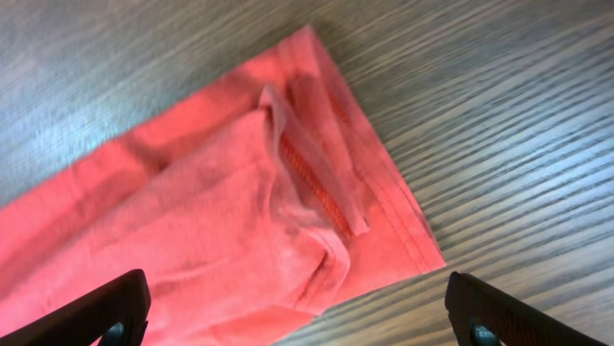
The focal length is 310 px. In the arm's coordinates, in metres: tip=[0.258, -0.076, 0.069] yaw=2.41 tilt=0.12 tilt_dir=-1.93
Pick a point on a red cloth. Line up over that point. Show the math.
Red cloth: at (246, 198)
Where the gripper would land: (310, 197)
Gap right in the picture: about -0.033 m
Gap up in the picture: about 0.000 m
Picture right, in the arm's axes = (cos(yaw), sin(yaw)) = (cos(2.41), sin(2.41)) = (-0.744, 0.668)
Picture up, in the arm's axes = (-sin(yaw), cos(yaw)) = (-0.668, -0.744)
Move = gap right * picture right + gap up * picture up = -0.033 * (-0.744, 0.668) + 0.000 * (-0.668, -0.744) = (0.025, -0.022) m
Target = tip + move = (0.258, -0.076) + (0.025, -0.022) = (0.283, -0.098) m
Distance to move = sqrt(0.025^2 + (-0.022)^2) = 0.033 m
Lined up already (within 0.02 m)? 0.033 >= 0.02, so no
